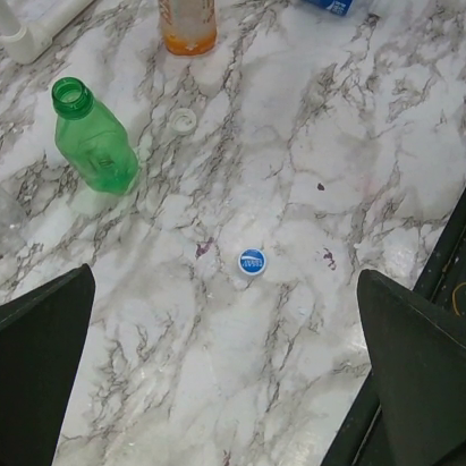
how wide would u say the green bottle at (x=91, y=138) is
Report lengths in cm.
About 5.7 cm across.
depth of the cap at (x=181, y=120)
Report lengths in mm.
516 mm.
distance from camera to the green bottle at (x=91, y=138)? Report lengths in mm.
It's about 380 mm away.
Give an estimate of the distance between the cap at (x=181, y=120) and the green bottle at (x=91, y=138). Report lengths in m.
0.156 m
